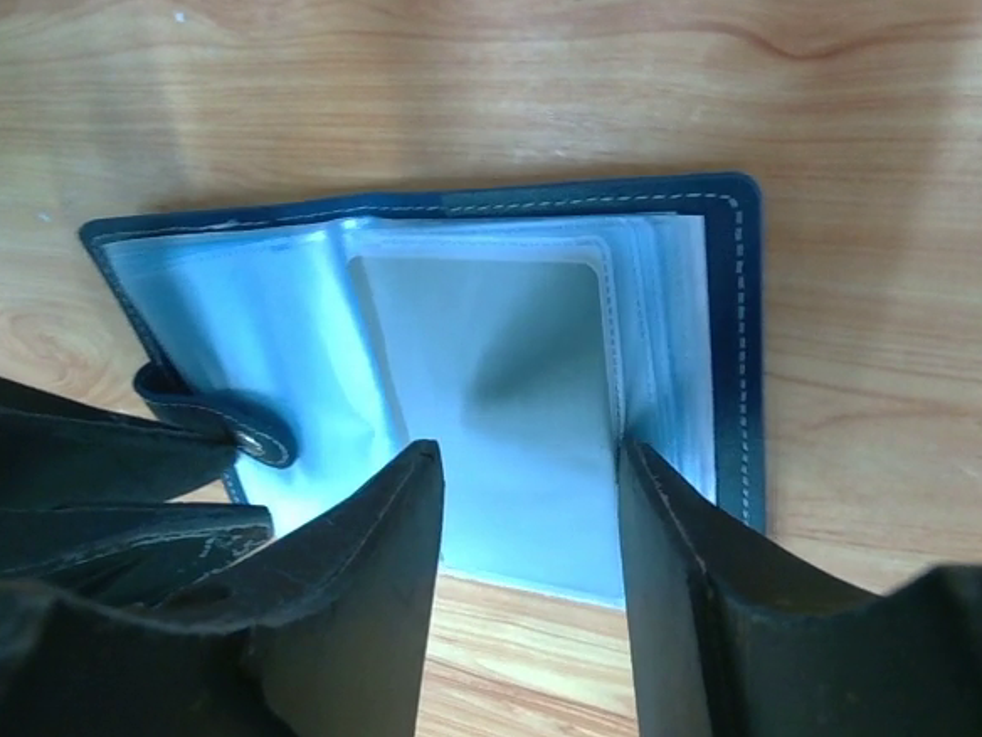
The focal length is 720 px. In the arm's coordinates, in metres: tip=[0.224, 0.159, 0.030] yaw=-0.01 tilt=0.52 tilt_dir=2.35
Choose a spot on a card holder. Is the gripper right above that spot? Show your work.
Card holder: pixel (520, 322)
Spot straight below the gripper: (520, 428)
Offset right in the image ≈ 0.000 m
Offset up in the image ≈ 0.026 m
Image right, in the arm's axes = (cos(yaw), sin(yaw)) = (cos(-0.01), sin(-0.01)) = (1.000, -0.010)
Image up, in the arm's axes = (-sin(yaw), cos(yaw)) = (0.010, 1.000)
Move = offset right × image right + offset up × image up = 0.000 × (1.000, -0.010) + 0.026 × (0.010, 1.000) = (0.000, 0.026) m
Target = tip + move = (0.224, 0.159) + (0.000, 0.026) = (0.224, 0.185) m
Distance to move = √(0.000² + 0.026²) = 0.026 m
Lined up (within 0.02 m)? 0.026 ≥ 0.02, so no
